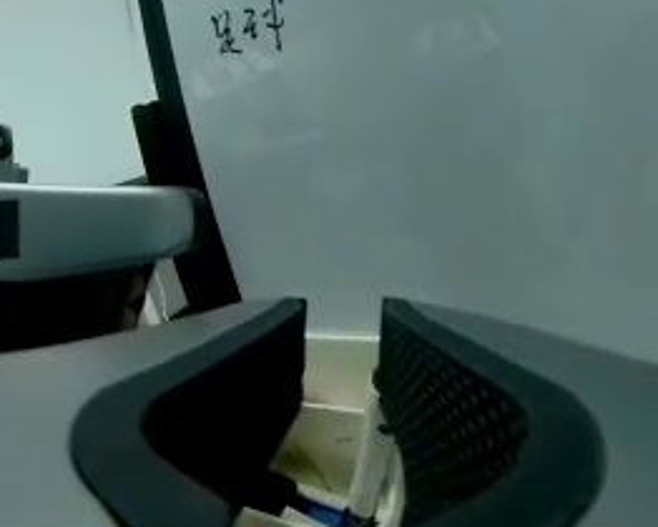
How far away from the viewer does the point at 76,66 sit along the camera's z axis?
1.858m

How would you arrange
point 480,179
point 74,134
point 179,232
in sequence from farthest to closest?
point 74,134
point 480,179
point 179,232

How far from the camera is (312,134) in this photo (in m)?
0.191

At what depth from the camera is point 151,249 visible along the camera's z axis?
125 millimetres

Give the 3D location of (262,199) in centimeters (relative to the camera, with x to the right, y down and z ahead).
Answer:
(-3.9, -3.6, 22.2)

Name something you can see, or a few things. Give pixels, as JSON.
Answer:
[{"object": "white marker", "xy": [367, 452]}]

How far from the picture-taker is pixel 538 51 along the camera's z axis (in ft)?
0.435

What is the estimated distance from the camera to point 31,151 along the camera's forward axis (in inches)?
68.29

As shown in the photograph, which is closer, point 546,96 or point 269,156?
point 546,96

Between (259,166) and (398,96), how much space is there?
90 mm

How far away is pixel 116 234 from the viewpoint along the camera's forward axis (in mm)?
119

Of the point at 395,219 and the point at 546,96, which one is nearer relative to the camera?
the point at 546,96

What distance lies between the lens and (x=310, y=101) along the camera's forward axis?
0.599ft

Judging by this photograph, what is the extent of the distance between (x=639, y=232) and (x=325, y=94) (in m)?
0.171

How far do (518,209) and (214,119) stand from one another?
0.175 meters

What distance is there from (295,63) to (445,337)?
5.98 inches

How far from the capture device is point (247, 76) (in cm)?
18.9

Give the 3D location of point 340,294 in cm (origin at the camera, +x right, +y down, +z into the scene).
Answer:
(0.7, 1.8, 23.2)
